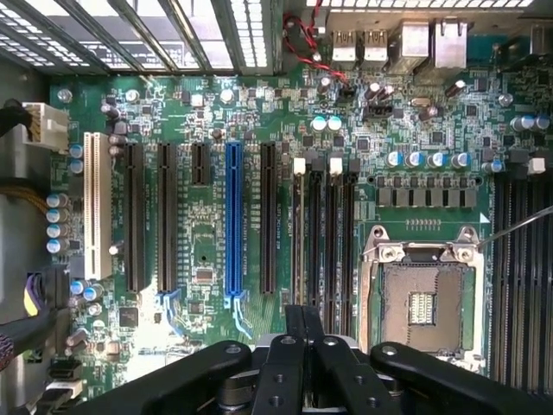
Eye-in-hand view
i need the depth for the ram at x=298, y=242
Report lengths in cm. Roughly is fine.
Roughly 21 centimeters.
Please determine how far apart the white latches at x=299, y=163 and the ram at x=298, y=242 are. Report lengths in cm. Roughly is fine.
Roughly 5 centimeters.
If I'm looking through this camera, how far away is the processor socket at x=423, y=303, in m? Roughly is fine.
Roughly 0.21 meters.
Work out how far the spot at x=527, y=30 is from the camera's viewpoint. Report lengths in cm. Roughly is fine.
Roughly 18 centimeters.
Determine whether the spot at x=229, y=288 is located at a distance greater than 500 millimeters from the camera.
No.
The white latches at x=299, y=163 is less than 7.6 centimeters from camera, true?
No.
